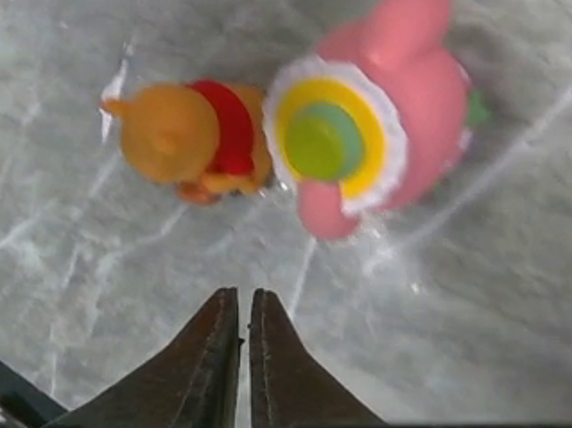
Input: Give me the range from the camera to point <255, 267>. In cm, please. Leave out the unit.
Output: 21.7
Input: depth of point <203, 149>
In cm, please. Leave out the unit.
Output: 17.6
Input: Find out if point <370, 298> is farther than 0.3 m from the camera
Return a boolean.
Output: False
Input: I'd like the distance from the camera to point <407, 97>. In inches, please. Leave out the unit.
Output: 5.4
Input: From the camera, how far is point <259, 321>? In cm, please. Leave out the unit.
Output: 12.0
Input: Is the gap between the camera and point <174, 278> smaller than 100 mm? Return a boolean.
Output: False
